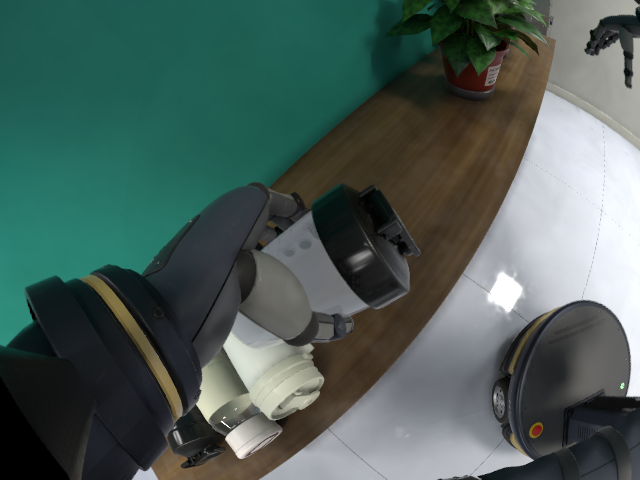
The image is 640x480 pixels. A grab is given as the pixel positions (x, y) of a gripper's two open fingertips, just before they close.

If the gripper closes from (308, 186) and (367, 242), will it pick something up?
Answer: No

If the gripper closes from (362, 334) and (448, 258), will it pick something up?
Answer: No

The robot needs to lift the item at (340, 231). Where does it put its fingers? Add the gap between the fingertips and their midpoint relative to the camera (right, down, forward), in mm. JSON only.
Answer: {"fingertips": [[319, 272], [414, 214]], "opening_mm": 72, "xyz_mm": [30, 2, 156]}

